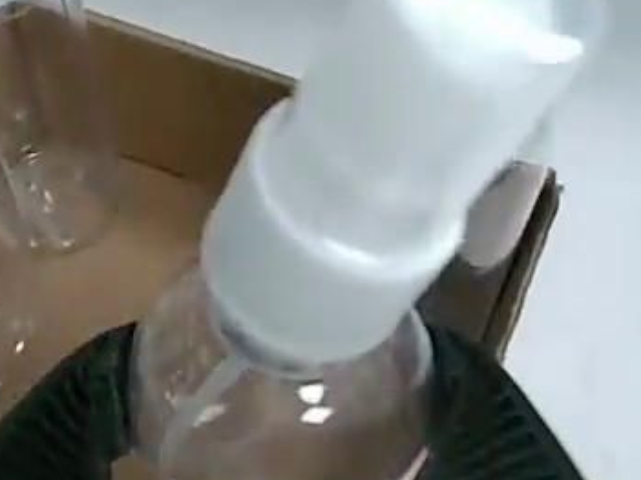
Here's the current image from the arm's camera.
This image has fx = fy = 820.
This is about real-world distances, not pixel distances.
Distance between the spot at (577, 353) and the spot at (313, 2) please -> 17.7 centimeters
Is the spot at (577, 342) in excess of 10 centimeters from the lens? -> yes
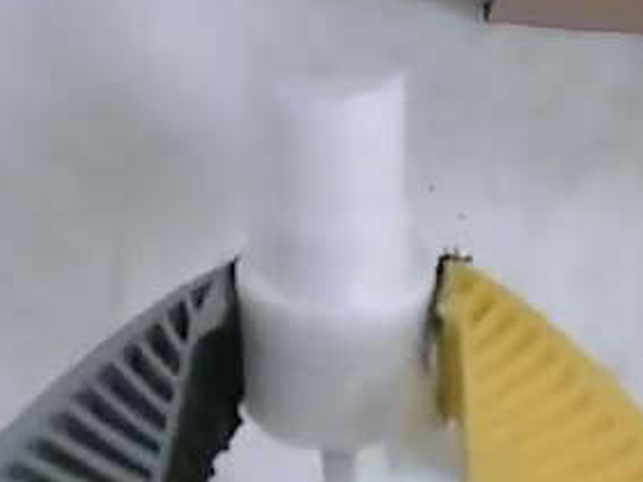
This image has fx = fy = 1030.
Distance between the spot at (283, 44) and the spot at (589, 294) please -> 7.4 centimeters
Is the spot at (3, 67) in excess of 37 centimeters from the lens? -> no
